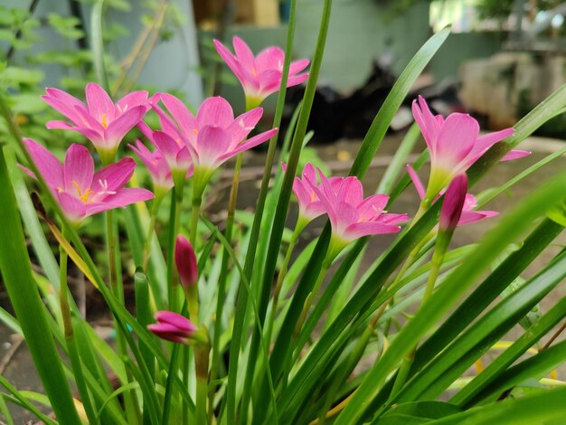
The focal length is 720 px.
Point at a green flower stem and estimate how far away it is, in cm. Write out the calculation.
Location: (221, 287)
Opposite edges: (208, 420), (246, 108)
Span in the image = sqrt((246 - 208)^2 + (420 - 108)^2) = 314 px
True span ≈ 17.2 cm
Distance = focal length * true span / span in the image = 720 * 17.2 / 314 = 39.4 cm
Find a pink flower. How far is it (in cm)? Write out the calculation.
Location: (85, 181)
Opposite edges: (23, 167), (146, 200)
Span in the image = sqrt((146 - 23)^2 + (200 - 167)^2) = 127 px
True span ≈ 5.9 cm
Distance = focal length * true span / span in the image = 720 * 5.9 / 127 = 33.4 cm
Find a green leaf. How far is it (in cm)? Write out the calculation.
Location: (395, 102)
Opposite edges: (350, 174), (446, 28)
Span in the image = sqrt((446 - 350)^2 + (174 - 28)^2) = 175 px
True span ≈ 9.4 cm
Distance = focal length * true span / span in the image = 720 * 9.4 / 175 = 38.7 cm
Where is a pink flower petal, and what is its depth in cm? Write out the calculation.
Location: (249, 144)
Opposite edges: (220, 159), (277, 129)
Span in the image = sqrt((277 - 220)^2 + (159 - 129)^2) = 64 px
True span ≈ 2.9 cm
Distance = focal length * true span / span in the image = 720 * 2.9 / 64 = 32.6 cm
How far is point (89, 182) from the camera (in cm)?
33.7
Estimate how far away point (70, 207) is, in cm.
31.3
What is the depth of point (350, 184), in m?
0.34
